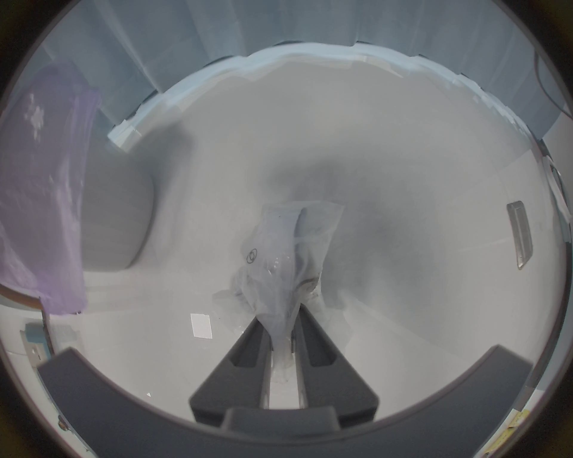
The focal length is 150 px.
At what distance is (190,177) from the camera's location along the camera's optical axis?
0.614 ft

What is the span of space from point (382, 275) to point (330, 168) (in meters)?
0.121

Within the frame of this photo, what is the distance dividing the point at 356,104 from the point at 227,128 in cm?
19.7

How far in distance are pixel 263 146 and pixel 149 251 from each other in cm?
21.4

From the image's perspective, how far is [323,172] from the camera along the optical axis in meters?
0.157

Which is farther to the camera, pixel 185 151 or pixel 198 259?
pixel 185 151

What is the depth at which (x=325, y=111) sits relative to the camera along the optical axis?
17.8 cm

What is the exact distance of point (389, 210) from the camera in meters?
0.138

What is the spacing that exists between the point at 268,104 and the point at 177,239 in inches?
9.30

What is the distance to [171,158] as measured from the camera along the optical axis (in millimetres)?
207

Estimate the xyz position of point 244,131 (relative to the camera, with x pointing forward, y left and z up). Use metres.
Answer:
(0.191, 0.058, 0.138)

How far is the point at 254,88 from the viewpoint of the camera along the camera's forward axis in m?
0.217

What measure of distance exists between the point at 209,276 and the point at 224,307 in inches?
1.46

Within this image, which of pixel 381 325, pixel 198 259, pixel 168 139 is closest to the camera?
pixel 381 325

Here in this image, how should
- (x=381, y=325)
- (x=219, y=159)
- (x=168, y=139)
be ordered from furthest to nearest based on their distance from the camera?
1. (x=168, y=139)
2. (x=219, y=159)
3. (x=381, y=325)

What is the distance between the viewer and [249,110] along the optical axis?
7.93 inches

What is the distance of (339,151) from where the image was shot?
0.160 meters

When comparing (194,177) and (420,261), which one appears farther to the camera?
(194,177)

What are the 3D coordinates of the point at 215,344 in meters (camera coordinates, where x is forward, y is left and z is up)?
(0.133, 0.075, -0.123)

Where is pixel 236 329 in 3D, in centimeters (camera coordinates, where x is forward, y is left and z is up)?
(13.4, 5.0, -10.1)

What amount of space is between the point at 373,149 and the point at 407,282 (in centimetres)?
15.0

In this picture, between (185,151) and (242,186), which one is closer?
(242,186)

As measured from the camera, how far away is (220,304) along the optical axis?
142mm
